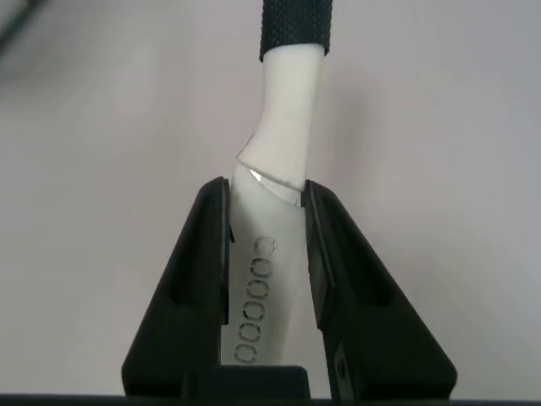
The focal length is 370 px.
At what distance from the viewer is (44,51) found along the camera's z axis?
0.269 meters

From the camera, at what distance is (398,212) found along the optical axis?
0.264 m

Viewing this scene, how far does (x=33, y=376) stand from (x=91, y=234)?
3.52 inches

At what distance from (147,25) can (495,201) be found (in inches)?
11.69

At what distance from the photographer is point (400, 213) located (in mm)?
264

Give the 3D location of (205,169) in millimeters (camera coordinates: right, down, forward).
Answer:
(-46, -23, 256)

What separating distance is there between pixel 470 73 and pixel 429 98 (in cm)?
4.5

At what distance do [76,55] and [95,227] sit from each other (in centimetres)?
14.0

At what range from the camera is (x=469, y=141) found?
29.0cm

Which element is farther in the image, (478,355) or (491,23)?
(491,23)

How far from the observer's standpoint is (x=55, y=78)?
26.4cm

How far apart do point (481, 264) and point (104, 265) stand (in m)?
0.250

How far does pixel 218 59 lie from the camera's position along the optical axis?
287 millimetres

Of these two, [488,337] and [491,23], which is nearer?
[488,337]

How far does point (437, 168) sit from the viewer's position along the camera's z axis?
0.916ft

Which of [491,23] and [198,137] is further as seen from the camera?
[491,23]

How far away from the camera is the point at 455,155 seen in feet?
0.935

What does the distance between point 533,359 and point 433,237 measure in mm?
93

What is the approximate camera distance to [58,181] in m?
0.241

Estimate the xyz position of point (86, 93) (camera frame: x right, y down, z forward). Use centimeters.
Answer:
(-13.8, -8.3, 26.4)

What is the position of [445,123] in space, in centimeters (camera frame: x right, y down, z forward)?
(13.3, -6.1, 29.3)
